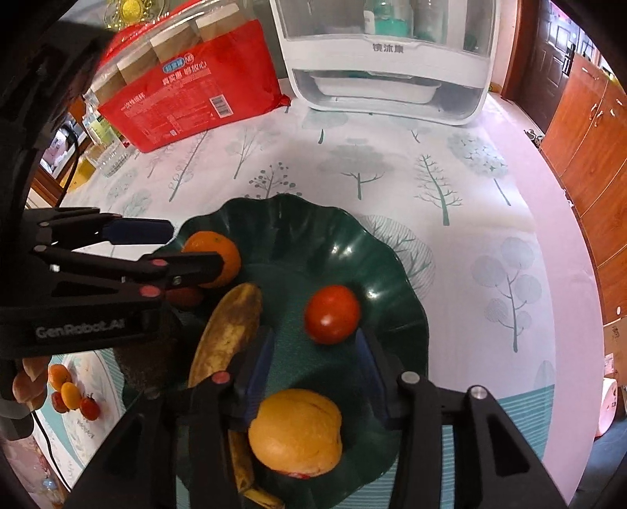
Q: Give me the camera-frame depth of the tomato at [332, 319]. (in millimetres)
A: 134
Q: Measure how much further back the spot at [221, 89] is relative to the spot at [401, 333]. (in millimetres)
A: 104
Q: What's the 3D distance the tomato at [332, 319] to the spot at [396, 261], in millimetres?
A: 56
